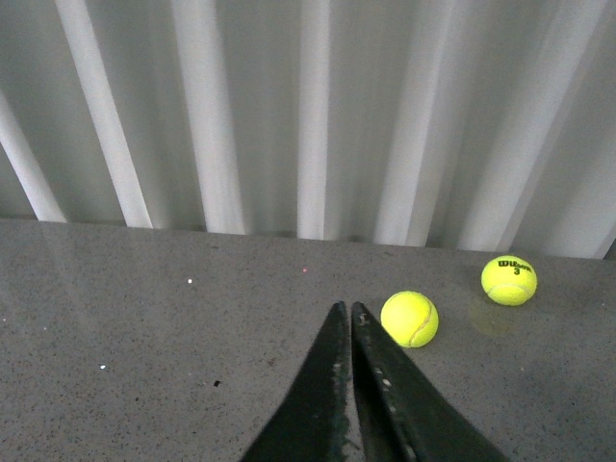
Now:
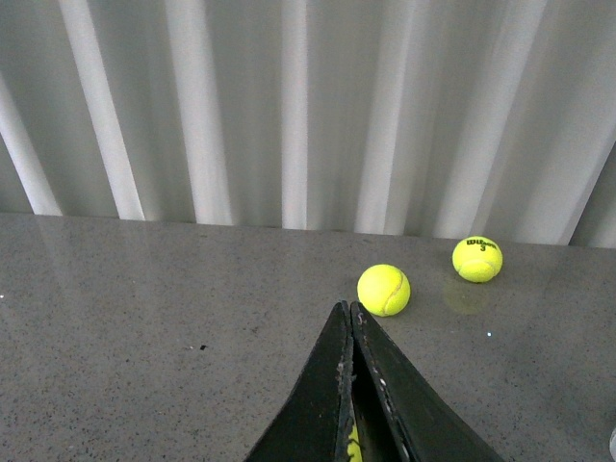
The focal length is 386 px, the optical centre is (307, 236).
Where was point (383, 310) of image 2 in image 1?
[409, 343]
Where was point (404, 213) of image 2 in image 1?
[428, 224]
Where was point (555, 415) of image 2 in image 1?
out of view
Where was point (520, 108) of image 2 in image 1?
[564, 115]
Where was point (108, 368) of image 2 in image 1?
[116, 408]
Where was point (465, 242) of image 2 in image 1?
[496, 262]
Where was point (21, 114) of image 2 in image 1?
[18, 117]
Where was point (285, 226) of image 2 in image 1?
[300, 236]
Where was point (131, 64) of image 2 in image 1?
[134, 65]
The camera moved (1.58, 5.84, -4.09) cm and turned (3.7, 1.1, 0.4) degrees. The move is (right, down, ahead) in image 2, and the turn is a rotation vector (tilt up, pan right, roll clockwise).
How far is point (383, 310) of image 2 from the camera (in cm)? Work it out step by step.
In image 1: (409, 343)
Lens distortion: small
Corrected for the turn = (409, 343) rotated by (-3.7, -1.1, -0.4) degrees = (404, 369)
Shift in y = 369 - 310 = 59 px
Pixels from centre = 369 - 236 = 133 px
Depth = (focal length · move down - pixels from centre · move ahead) / shift = (386 · 5.84 - 133 · (-4.09)) / 59 = (2254.24 - (-543.97)) / 59 = 2798.21 / 59 = 47.4 cm
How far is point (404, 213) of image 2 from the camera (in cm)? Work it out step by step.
In image 1: (428, 224)
Lens distortion: small
Corrected for the turn = (428, 224) rotated by (-3.7, -1.1, -0.4) degrees = (420, 248)
Shift in y = 248 - 213 = 35 px
Pixels from centre = 248 - 236 = 12 px
Depth = (focal length · move down - pixels from centre · move ahead) / shift = (386 · 5.84 - 12 · (-4.09)) / 35 = (2254.24 - (-49.08)) / 35 = 2303.32 / 35 = 65.8 cm
